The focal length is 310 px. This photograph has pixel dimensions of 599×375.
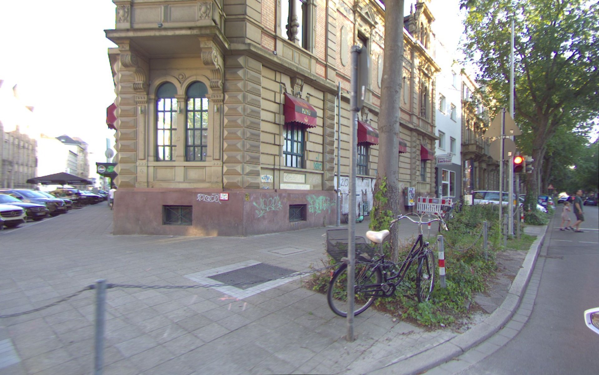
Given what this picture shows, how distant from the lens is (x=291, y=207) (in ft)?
34.2

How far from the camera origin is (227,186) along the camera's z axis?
8.64 meters

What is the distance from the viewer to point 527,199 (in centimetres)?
1684

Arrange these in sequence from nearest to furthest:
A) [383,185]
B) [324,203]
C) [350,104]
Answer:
1. [350,104]
2. [383,185]
3. [324,203]

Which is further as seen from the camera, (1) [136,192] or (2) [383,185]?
(1) [136,192]

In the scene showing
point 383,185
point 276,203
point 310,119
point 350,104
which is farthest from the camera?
point 310,119

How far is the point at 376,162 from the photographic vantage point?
4.68 metres

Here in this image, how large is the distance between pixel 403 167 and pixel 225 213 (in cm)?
1279

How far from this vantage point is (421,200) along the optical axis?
59.7ft

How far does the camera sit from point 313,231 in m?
9.79

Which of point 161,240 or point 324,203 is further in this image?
point 324,203

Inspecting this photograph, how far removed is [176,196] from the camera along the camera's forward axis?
28.5ft

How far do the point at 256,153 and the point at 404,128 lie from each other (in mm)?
12125

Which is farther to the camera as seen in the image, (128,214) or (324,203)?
(324,203)

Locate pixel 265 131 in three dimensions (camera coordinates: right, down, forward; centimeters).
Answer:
(-113, -171, 941)

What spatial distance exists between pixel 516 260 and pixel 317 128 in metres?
7.30

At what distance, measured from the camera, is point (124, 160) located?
8.87 meters

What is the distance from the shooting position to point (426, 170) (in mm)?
21339

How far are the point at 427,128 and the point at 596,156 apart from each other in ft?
179

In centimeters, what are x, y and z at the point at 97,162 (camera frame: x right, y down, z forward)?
(-1637, -210, 2457)

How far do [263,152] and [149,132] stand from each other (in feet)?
10.8

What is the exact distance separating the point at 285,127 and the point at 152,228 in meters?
5.06

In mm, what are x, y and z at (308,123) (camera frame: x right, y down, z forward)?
(231, -2195, 10647)
